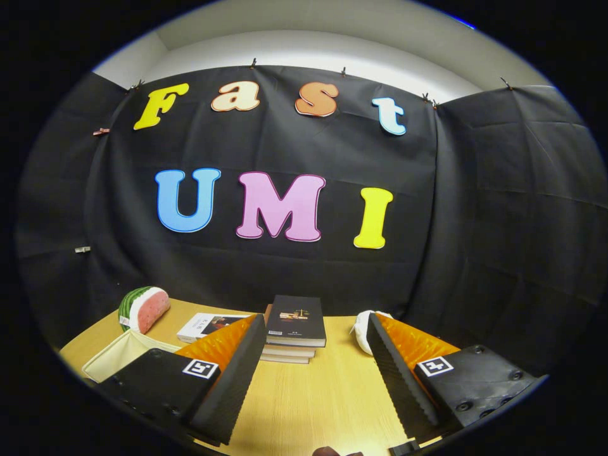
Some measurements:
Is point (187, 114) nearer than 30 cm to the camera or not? no
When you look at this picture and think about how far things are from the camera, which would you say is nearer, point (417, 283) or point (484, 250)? point (484, 250)
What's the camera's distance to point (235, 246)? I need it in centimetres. 87.8 cm
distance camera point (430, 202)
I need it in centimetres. 97.2 cm
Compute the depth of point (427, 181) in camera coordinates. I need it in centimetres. 96.1 cm
